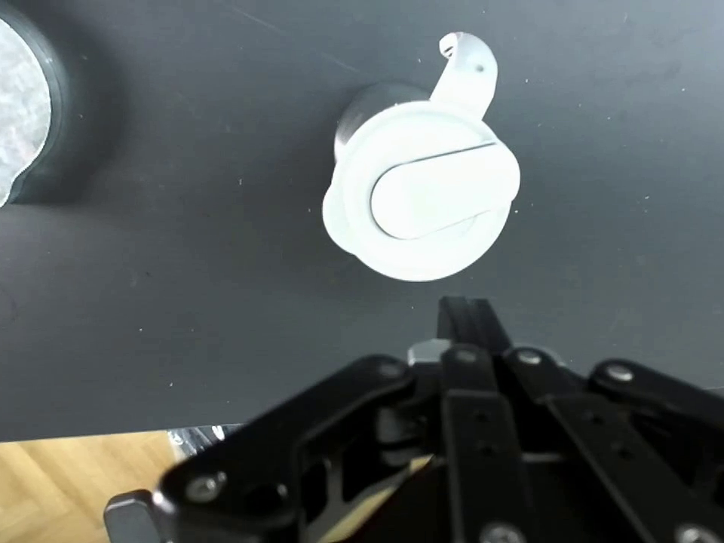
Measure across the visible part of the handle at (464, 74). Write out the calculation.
True span ~ 2.6 cm
Edges: (443, 71), (496, 80)
Span in pixels = sqrt((496 - 443)**2 + (80 - 71)**2) = 54 px
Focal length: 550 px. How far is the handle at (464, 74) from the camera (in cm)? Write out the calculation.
Distance from the camera = focal length * true span / span in pixels = 550 * 2.6 / 54 = 26.5 cm
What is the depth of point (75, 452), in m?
1.498
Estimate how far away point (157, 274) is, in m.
0.534
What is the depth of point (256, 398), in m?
0.583
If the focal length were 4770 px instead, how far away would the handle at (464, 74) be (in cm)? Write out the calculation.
Distance from the camera = focal length * true span / span in pixels = 4770 * 2.6 / 54 = 229.7 cm
